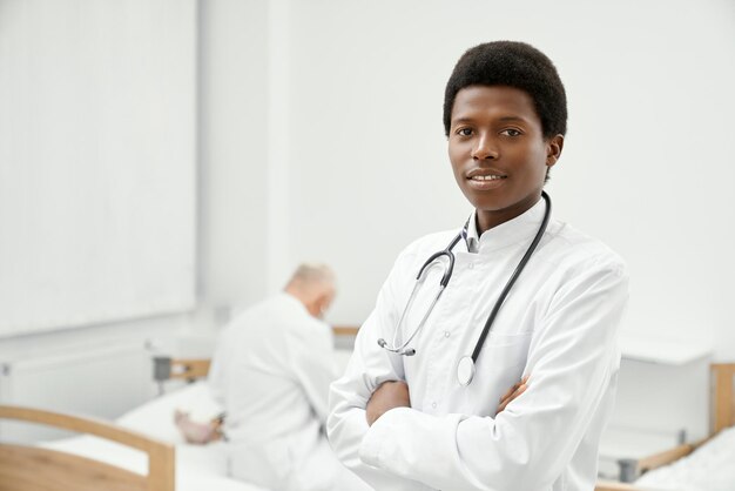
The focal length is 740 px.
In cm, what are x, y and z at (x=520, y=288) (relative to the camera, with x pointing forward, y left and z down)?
(98, -20, 6)

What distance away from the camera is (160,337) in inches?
126

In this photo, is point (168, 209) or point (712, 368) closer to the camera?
point (712, 368)

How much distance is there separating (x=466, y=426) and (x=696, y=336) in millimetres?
1210

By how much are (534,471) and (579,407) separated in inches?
3.6

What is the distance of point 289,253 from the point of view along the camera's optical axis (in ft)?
10.4

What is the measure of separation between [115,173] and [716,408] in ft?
7.43

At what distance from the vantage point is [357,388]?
109 cm

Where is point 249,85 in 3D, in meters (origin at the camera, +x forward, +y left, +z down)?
(3.14, 0.50, -0.68)

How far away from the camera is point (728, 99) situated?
1.78 meters

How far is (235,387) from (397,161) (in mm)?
896

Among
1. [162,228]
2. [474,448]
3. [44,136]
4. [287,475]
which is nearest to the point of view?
[474,448]

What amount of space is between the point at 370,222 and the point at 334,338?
1.74 ft

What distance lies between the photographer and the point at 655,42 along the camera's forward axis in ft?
6.13

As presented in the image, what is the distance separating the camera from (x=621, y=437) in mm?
1949

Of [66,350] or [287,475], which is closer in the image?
[287,475]

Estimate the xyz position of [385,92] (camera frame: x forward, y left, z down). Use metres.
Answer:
(2.51, -0.06, -0.52)

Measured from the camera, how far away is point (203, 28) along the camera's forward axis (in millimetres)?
3283

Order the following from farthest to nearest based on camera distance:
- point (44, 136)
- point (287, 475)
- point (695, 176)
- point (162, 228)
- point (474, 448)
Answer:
point (162, 228) > point (44, 136) > point (287, 475) > point (695, 176) > point (474, 448)

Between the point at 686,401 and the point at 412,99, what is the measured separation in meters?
1.19

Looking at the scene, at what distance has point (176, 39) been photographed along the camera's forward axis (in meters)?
3.17

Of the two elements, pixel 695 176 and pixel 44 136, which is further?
pixel 44 136

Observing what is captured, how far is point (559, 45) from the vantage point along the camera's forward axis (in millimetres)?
1929
